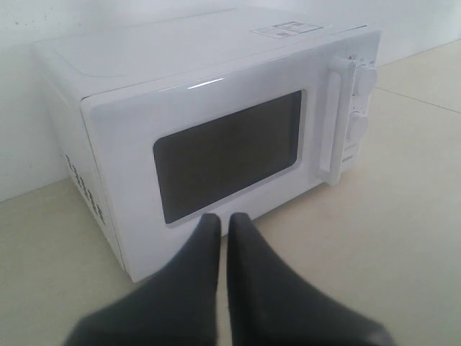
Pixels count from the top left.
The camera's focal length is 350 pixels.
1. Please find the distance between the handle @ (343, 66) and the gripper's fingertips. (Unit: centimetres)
40.7 cm
